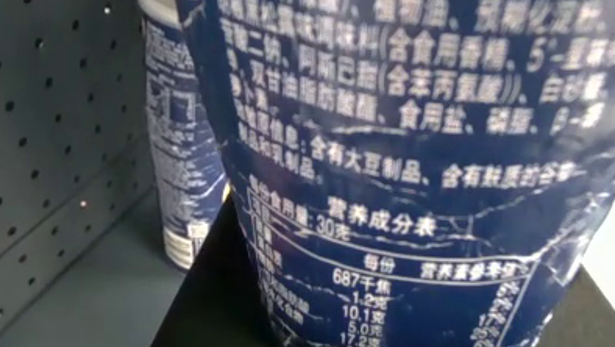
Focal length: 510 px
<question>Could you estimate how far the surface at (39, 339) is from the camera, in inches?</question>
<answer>12.6in</answer>
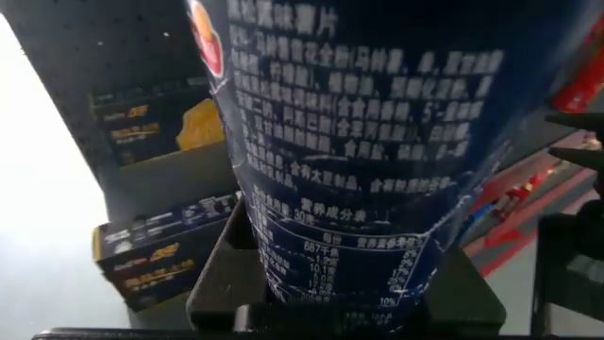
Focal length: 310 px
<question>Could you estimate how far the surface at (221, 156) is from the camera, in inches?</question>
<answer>17.8in</answer>
